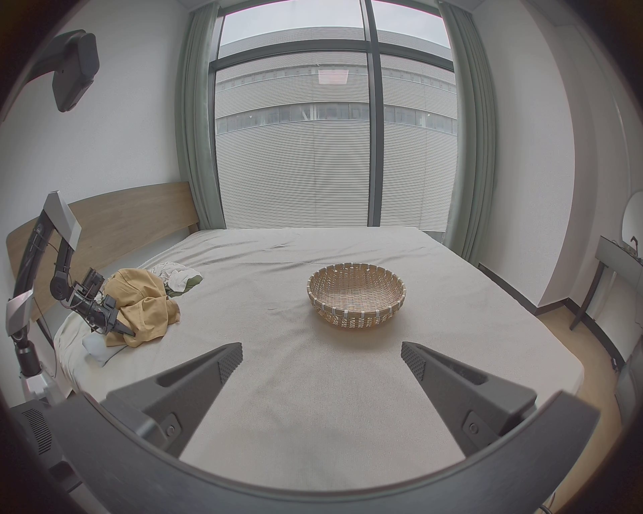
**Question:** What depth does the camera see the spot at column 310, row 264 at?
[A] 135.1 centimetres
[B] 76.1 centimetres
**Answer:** [B] 76.1 centimetres

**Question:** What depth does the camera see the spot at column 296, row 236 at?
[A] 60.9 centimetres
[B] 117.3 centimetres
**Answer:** [B] 117.3 centimetres

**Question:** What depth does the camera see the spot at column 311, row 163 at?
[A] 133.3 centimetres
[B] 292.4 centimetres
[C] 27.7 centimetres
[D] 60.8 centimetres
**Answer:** [A] 133.3 centimetres

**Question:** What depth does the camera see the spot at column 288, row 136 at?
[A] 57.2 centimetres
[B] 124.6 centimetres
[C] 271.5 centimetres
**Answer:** [B] 124.6 centimetres

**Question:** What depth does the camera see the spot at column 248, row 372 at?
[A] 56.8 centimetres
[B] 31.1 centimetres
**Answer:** [B] 31.1 centimetres

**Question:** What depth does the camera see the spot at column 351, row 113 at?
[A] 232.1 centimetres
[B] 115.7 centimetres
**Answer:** [B] 115.7 centimetres

